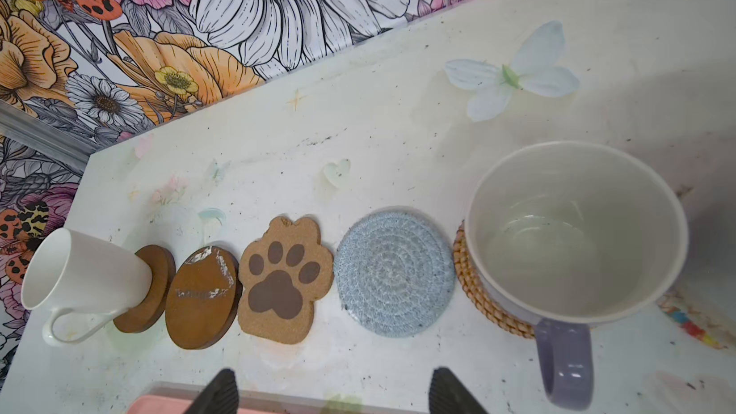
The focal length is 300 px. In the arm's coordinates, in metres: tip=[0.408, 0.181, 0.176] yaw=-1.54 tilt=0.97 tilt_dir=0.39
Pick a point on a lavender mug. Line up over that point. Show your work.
Lavender mug: pixel (575, 226)
Going straight down, the gripper lands at: (431, 366)
Offset right in the image ~ 0.110 m
Offset up in the image ~ 0.085 m
Image right, in the arm's axes = (cos(yaw), sin(yaw)) = (cos(-1.54), sin(-1.54)) = (0.031, -1.000)
Image up, in the arm's axes = (-sin(yaw), cos(yaw)) = (1.000, 0.031)
Move = offset right * image right + offset up * image up = 0.110 * (0.031, -1.000) + 0.085 * (1.000, 0.031) = (0.088, -0.107) m
Goal = tip + move = (0.408, 0.181) + (0.088, -0.107) = (0.496, 0.074) m
Length of the move = sqrt(0.088**2 + (-0.107)**2) = 0.139 m
Lined up to begin with (within 0.02 m)? 0.139 >= 0.02, so no
